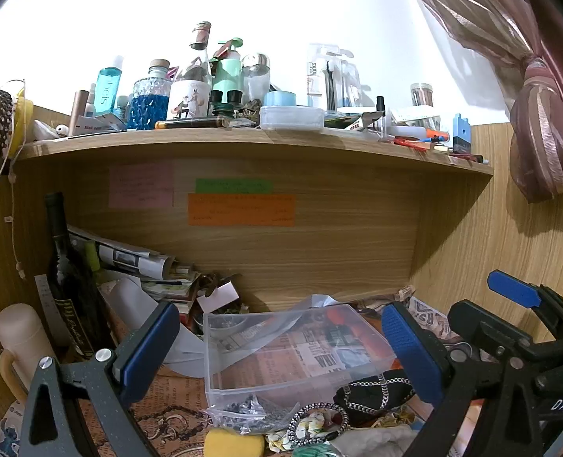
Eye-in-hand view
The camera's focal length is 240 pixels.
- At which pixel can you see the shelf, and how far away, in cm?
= (241, 138), 23.1 cm
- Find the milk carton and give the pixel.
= Not visible.
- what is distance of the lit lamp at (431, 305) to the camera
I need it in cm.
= Not in view.
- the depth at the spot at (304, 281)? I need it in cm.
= 51.8
